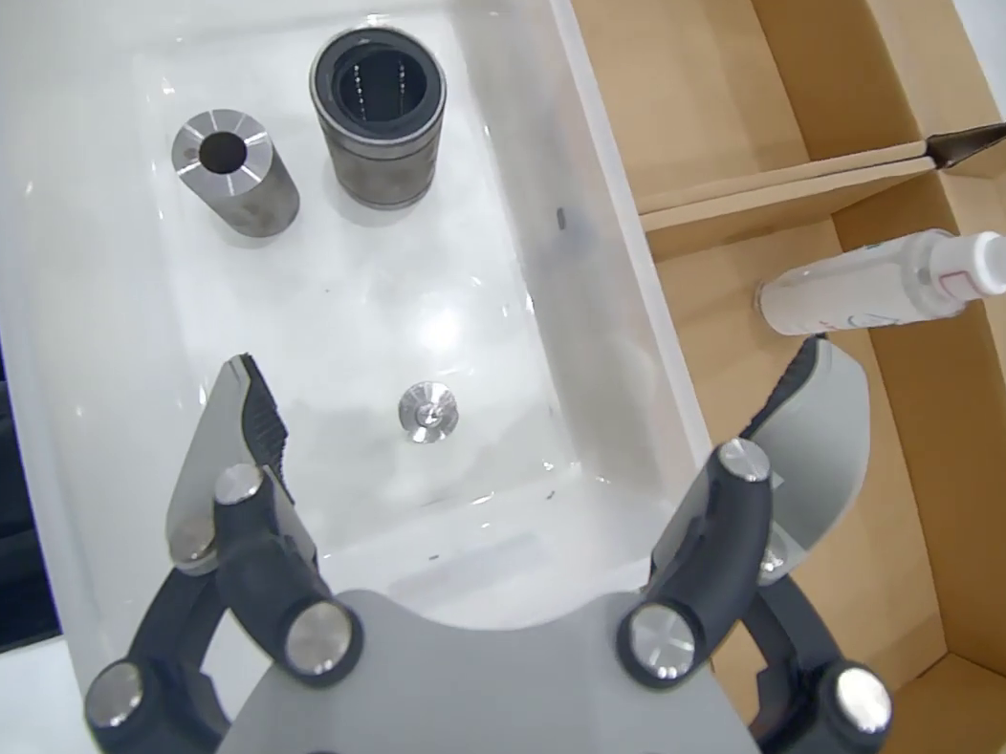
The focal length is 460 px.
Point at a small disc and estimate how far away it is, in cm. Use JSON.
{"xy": [427, 413], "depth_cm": 23.5}
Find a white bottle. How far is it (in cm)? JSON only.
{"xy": [910, 284], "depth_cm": 18.8}
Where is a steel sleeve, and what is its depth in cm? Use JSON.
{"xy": [236, 174], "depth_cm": 18.1}
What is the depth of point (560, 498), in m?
0.23
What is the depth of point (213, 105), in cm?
23.1
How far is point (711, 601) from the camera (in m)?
0.07
